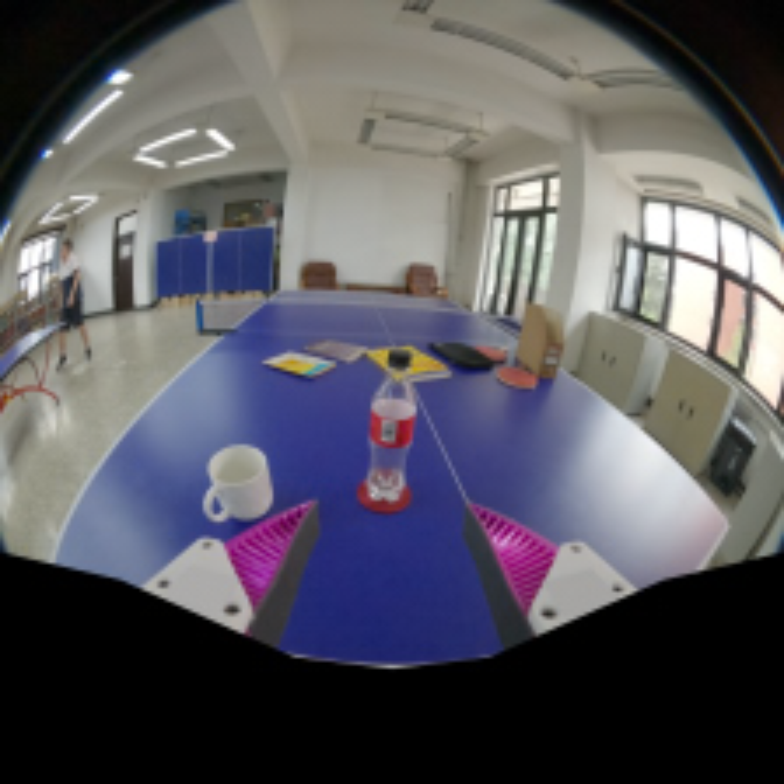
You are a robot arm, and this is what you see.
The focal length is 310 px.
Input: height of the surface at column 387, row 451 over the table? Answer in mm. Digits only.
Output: 108
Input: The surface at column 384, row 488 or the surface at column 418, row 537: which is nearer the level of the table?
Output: surface at column 418, row 537
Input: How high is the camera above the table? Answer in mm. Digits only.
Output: 368
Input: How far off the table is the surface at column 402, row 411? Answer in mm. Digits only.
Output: 170
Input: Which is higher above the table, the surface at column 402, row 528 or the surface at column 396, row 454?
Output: surface at column 396, row 454
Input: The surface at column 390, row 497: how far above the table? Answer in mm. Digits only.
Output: 16
